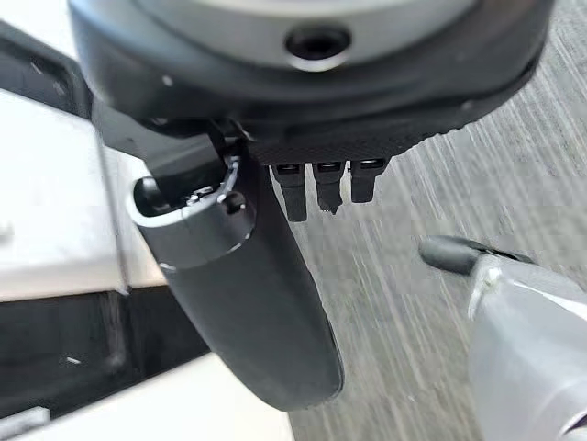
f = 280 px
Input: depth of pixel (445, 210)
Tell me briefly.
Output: Close to 56.9 cm.
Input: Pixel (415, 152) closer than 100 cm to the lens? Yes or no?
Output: yes
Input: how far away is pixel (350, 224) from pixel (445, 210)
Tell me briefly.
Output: They're about 19.6 cm apart.
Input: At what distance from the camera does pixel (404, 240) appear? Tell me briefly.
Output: Looks like 59.9 cm.
